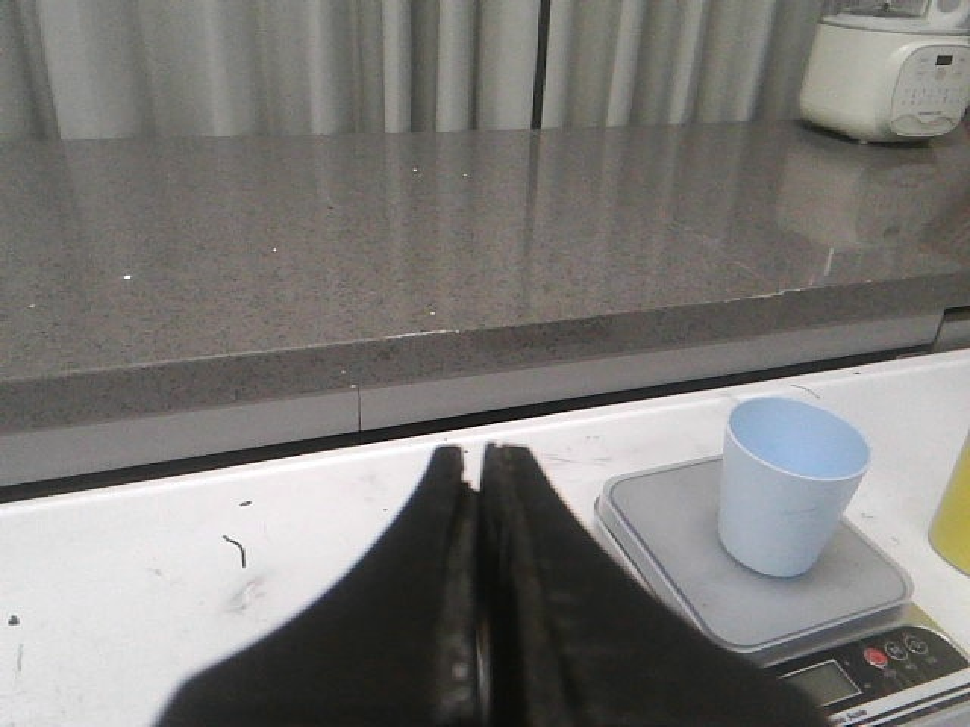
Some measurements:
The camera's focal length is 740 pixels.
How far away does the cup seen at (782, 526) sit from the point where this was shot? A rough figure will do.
Maybe 41 cm.
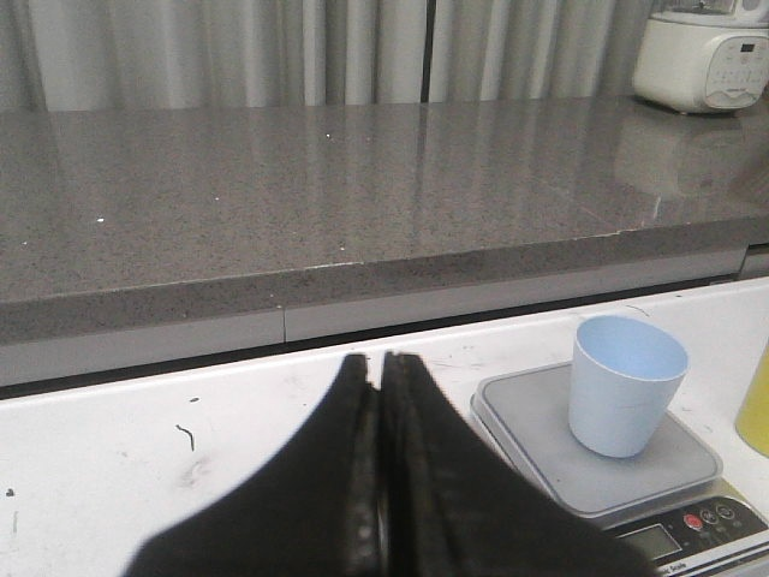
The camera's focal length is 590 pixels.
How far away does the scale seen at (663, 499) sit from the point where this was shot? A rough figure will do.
Maybe 41 cm.
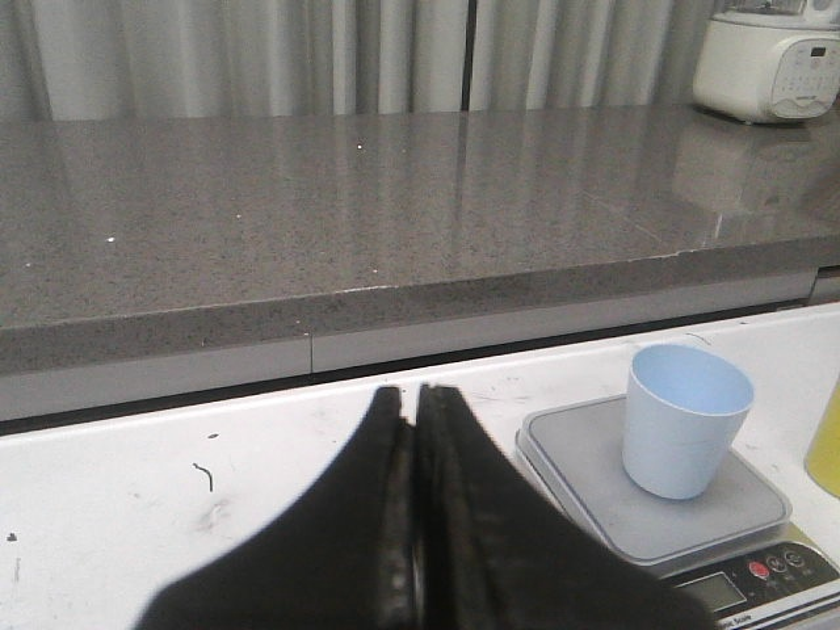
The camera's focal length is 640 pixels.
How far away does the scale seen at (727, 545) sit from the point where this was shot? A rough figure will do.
Maybe 41 cm.
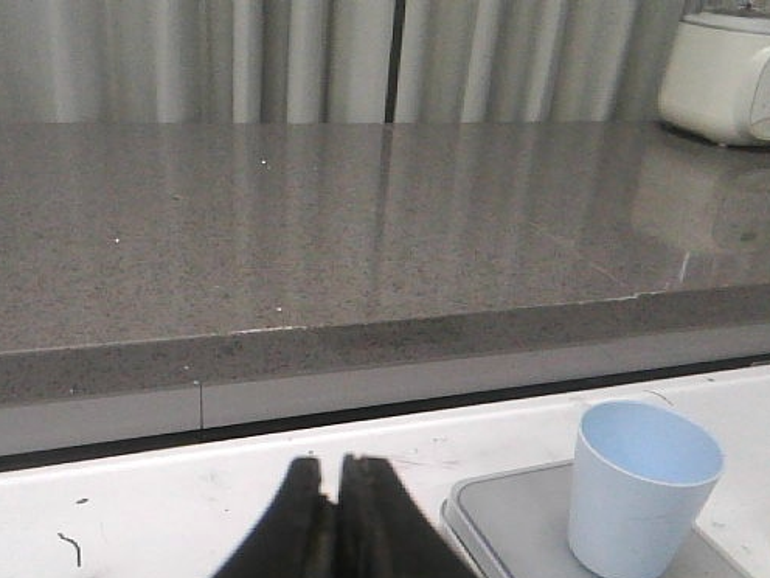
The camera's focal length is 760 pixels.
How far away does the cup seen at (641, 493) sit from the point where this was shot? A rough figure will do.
Maybe 39 cm.
